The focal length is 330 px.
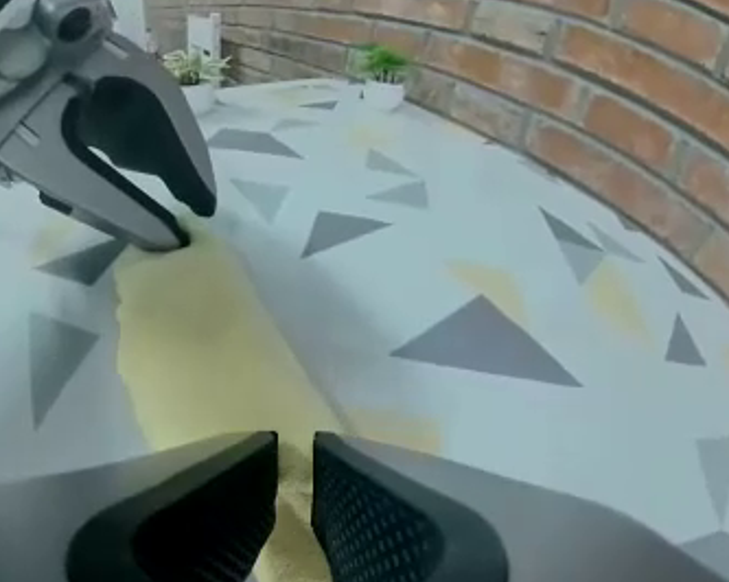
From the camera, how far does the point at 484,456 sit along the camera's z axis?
0.464 ft

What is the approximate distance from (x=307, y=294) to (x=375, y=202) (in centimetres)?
12.0

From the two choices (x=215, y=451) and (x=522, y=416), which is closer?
(x=215, y=451)

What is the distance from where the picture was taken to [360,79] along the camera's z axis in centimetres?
55.0

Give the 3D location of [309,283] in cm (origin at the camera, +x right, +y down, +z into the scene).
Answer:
(-3.3, -0.5, 19.5)

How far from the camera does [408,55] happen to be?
0.46m

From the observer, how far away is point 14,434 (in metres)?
0.09

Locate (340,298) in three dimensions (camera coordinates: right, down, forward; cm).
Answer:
(-1.4, 0.4, 19.0)

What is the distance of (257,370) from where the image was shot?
0.12 meters

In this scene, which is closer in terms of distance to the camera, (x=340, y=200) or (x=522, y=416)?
(x=522, y=416)

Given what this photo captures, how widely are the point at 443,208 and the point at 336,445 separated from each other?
0.761 ft

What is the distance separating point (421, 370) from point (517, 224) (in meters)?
0.19

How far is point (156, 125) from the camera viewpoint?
14.3 centimetres

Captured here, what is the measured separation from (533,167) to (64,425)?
0.51 meters

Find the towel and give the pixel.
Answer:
(209, 340)

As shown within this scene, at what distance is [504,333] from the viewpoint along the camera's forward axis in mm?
194

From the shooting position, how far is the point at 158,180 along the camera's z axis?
0.25 metres

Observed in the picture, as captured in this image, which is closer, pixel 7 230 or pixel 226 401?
pixel 226 401
